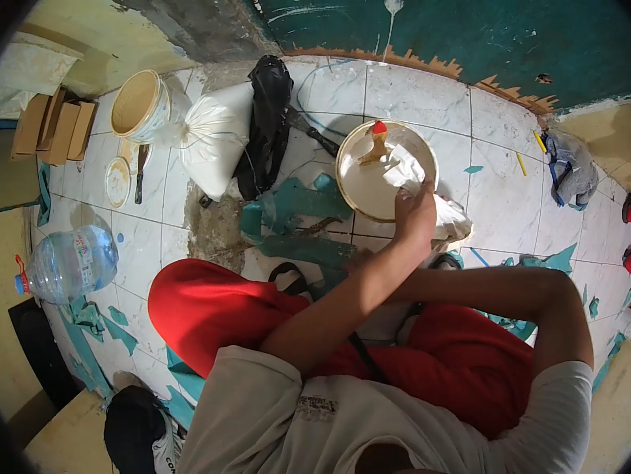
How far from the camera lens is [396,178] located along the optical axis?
1.092 feet

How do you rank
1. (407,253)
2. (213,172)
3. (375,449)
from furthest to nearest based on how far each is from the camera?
(213,172)
(407,253)
(375,449)

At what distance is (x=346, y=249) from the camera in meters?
0.598

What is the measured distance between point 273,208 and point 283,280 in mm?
185

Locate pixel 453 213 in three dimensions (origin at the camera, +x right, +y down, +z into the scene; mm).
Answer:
(217, -38, 338)

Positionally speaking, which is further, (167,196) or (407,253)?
(167,196)

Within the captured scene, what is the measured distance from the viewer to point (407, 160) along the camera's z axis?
0.326 metres

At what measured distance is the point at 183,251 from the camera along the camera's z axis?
65.3 centimetres

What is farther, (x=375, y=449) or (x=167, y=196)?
(x=167, y=196)

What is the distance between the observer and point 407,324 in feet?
1.825

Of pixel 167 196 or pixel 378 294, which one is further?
pixel 167 196

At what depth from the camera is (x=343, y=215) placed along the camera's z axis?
0.587 meters

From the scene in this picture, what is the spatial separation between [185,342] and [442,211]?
41.0 centimetres

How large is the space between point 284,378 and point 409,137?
0.445 metres

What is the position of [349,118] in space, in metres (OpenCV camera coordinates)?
(0.080, -0.292, 0.546)

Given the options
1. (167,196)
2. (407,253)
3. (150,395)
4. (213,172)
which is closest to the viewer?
(407,253)

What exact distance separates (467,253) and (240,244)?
2.009ft

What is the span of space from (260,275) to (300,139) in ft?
1.201

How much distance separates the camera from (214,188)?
1.860ft

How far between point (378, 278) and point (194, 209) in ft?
1.813

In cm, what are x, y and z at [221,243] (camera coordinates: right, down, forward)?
(-25.7, 1.7, 62.7)

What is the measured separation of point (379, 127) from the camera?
0.370 metres

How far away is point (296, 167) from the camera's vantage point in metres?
0.576
